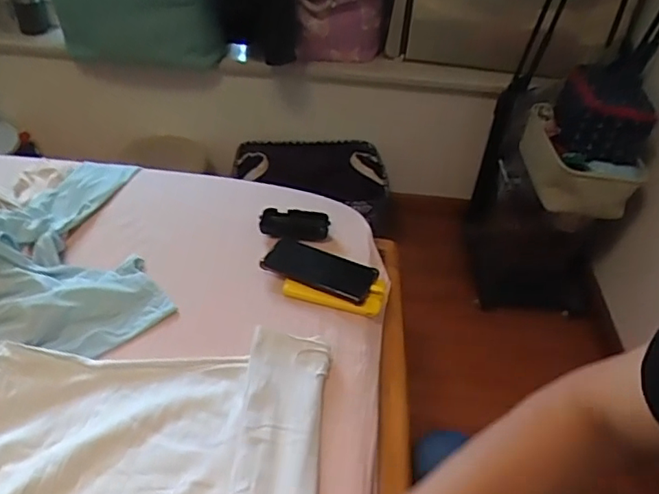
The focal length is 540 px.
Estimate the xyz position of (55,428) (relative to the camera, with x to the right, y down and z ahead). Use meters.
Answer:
(-0.312, 0.207, 0.607)

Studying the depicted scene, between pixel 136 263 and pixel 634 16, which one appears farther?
pixel 634 16

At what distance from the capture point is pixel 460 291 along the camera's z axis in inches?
56.30

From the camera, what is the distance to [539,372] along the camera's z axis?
141.2 centimetres

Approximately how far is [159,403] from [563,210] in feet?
3.180

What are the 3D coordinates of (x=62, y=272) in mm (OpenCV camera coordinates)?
(-380, 37, 758)

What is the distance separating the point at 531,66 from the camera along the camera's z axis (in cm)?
127.3

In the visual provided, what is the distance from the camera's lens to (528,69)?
1271 mm

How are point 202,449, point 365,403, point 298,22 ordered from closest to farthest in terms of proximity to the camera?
point 202,449, point 365,403, point 298,22

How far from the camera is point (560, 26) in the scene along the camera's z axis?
1.220 meters

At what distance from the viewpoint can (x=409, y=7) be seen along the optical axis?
4.049ft

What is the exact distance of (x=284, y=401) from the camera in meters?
0.628

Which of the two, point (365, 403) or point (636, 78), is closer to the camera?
point (365, 403)

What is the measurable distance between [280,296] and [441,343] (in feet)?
2.508

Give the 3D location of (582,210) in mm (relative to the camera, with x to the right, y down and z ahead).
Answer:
(554, -81, 1227)

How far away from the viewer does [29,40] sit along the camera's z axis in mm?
1473

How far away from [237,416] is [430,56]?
3.650ft

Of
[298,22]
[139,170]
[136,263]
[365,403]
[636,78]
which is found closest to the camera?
[365,403]

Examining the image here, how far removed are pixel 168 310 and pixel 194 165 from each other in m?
1.039

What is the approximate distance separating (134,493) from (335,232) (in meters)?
0.453

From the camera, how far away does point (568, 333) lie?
142.0cm

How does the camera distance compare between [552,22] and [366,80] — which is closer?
[552,22]

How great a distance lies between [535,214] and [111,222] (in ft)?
3.173
